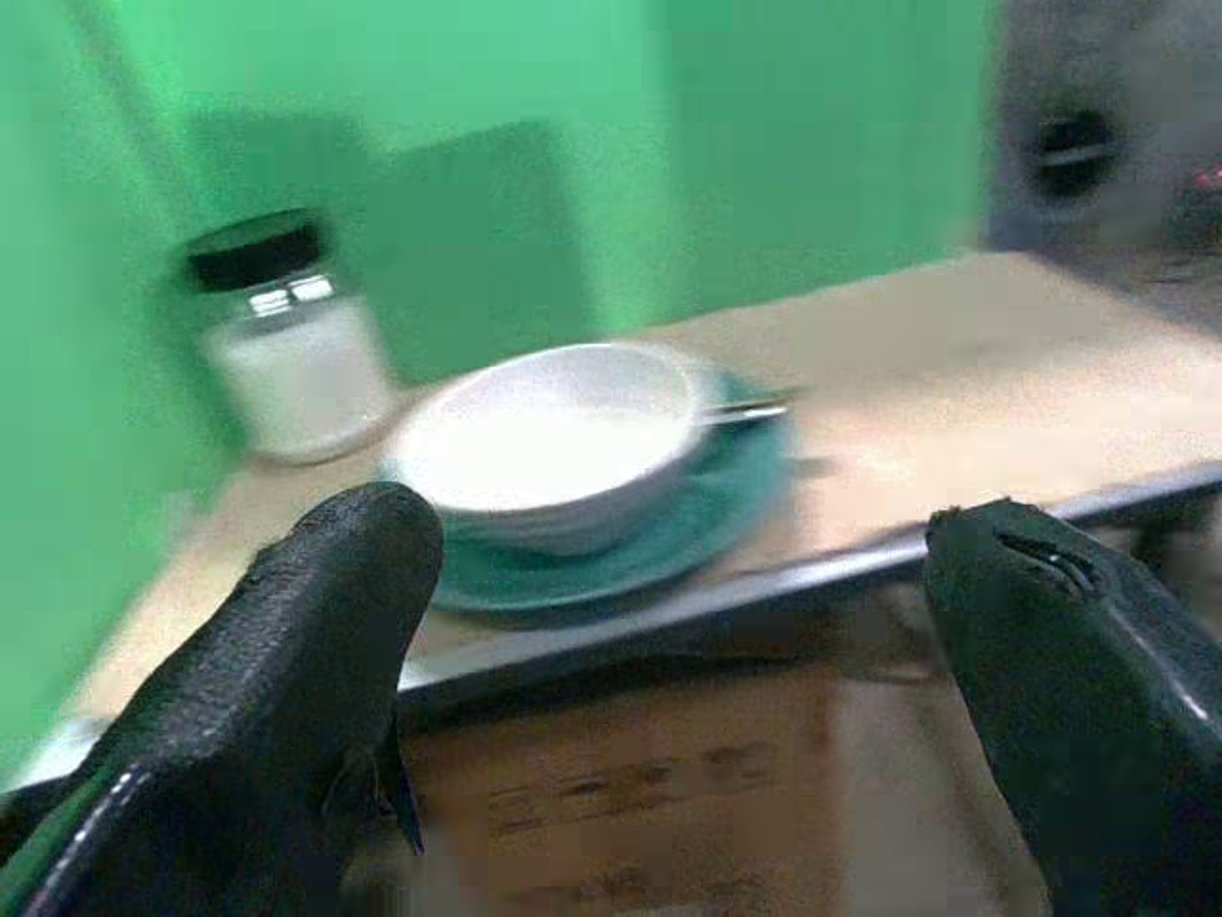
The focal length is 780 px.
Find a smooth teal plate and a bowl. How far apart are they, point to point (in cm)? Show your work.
Smooth teal plate: at (736, 482), depth: about 39.0 cm
Bowl: at (548, 449), depth: about 44.2 cm
Difference across the image: about 10.0 cm
Depth difference = 44.2 - 39.0 = 5.2 cm
Distance = sqrt(difference across the image^2 + depth difference^2) = sqrt(10.0^2 + 5.2^2) = 11.3 cm
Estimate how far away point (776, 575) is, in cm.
35.6
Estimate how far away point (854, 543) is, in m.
0.366
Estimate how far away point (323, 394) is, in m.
0.530
